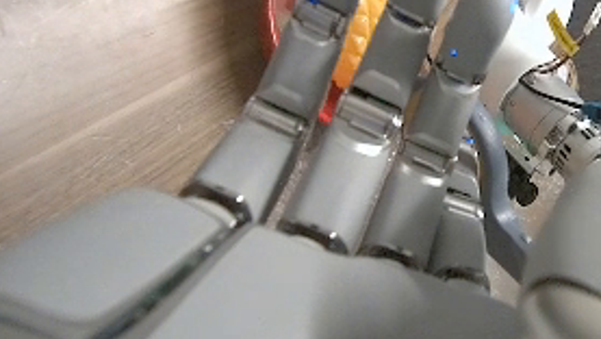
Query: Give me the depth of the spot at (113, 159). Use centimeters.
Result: 35.4 cm.
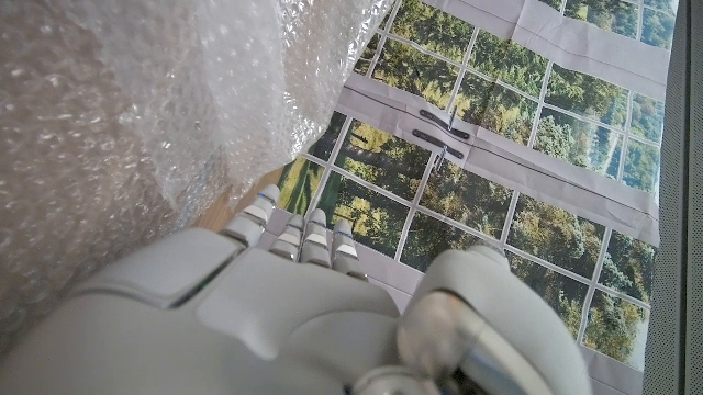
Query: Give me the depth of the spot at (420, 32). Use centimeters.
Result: 57.8 cm.
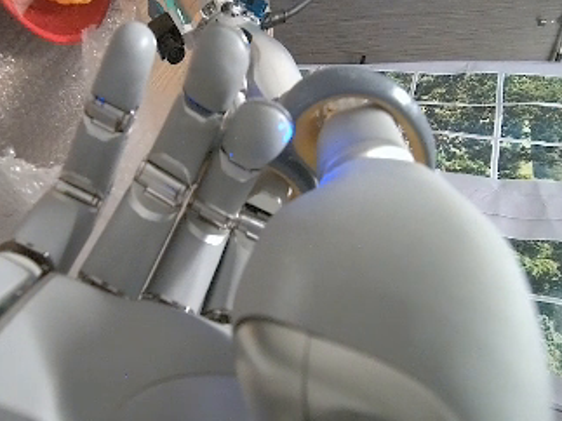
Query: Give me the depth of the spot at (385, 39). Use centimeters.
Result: 208.9 cm.
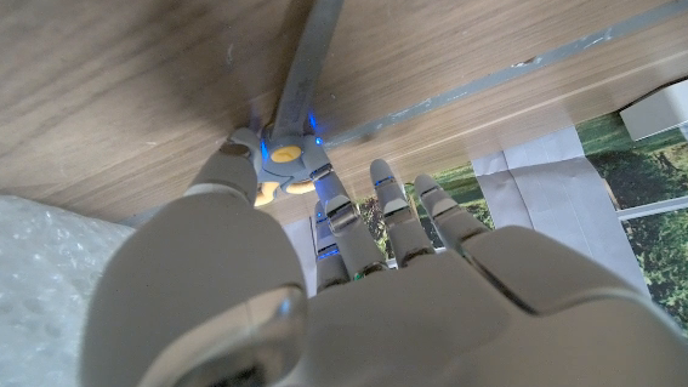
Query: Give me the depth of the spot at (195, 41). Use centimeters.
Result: 8.4 cm.
